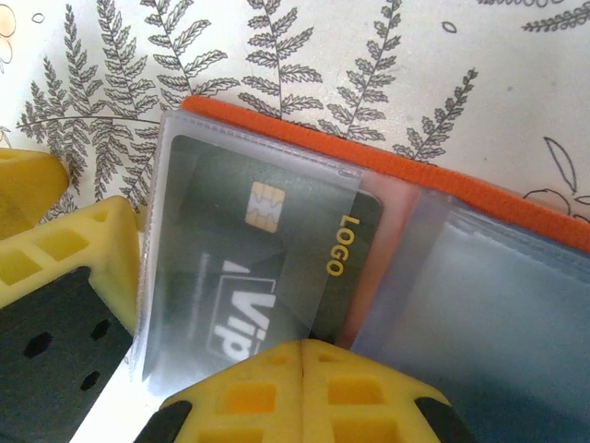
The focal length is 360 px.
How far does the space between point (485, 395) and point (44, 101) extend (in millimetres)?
165

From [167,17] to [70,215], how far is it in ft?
0.202

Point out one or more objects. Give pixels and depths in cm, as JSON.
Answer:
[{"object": "orange card holder", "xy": [433, 178], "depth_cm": 7.7}, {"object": "black credit card", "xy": [277, 242], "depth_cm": 8.9}]

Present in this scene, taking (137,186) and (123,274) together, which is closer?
(123,274)

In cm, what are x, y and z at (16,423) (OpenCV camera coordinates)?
(-6.3, 4.5, 8.0)

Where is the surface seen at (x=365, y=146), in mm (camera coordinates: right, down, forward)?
(16, -17, 83)

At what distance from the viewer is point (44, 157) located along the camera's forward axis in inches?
4.86

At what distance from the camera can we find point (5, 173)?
114 mm

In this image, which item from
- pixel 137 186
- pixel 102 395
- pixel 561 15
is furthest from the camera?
pixel 102 395

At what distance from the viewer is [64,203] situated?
137mm

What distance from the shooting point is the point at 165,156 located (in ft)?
0.303

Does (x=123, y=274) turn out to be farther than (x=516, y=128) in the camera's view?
Yes

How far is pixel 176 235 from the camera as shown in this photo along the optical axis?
0.097 m

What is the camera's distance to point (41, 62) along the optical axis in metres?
0.126

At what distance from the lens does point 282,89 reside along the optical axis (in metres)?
0.090

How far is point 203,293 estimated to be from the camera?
0.099 metres

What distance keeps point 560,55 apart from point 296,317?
0.078 m

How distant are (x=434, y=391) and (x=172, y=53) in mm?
106
